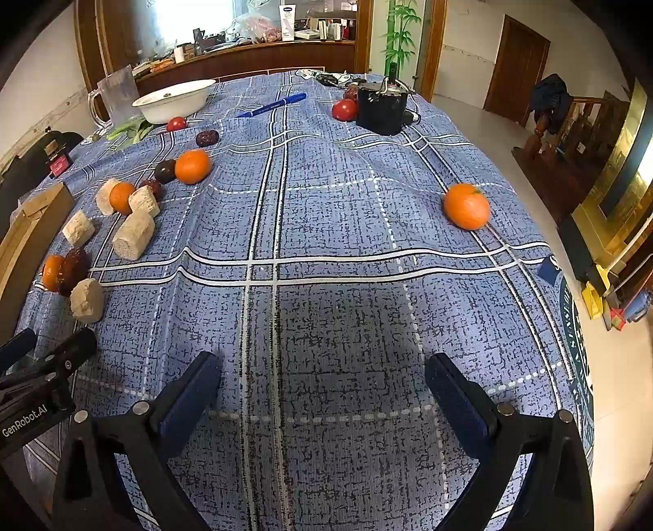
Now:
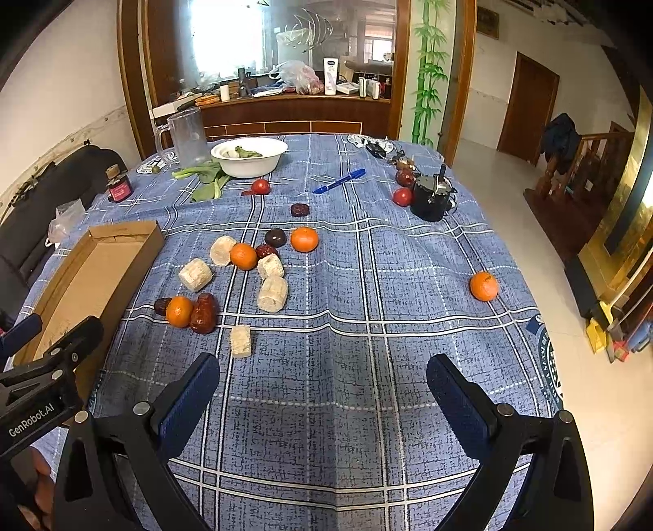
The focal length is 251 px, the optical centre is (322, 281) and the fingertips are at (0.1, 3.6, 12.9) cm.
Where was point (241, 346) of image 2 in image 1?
[79, 307]
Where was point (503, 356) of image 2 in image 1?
[502, 322]
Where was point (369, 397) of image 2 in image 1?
[231, 394]
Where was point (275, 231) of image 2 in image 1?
[166, 162]
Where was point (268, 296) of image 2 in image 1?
[120, 237]
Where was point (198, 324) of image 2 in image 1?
[59, 284]
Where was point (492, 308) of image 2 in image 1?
[479, 241]
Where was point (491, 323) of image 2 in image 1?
[478, 264]
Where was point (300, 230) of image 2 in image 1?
[187, 155]
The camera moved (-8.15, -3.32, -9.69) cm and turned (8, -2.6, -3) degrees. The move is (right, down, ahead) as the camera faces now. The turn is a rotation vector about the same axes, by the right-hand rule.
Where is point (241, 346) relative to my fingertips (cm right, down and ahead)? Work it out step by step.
Same point in image 1: (79, 307)
Lens distortion: too large to triangulate
Depth ≈ 20.2 cm
Right of the camera ≈ -7.0 cm
Down from the camera ≈ 5.5 cm
From the fingertips = (right, down, depth) − fingertips = (-7.0, 5.5, 20.2) − (0.1, 3.6, 12.9) = (-7.1, 1.9, 7.3) cm
If I closed now, would that point be between the fingertips? no
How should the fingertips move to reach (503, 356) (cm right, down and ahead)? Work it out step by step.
Same point in image 1: (502, 322)
Lens distortion: too large to triangulate
Depth ≈ 19.9 cm
Right of the camera ≈ 18.4 cm
Down from the camera ≈ 7.6 cm
From the fingertips = (right, down, depth) − fingertips = (18.4, 7.6, 19.9) − (0.1, 3.6, 12.9) = (18.3, 4.0, 7.0) cm
If I closed now, would that point be between the fingertips? no
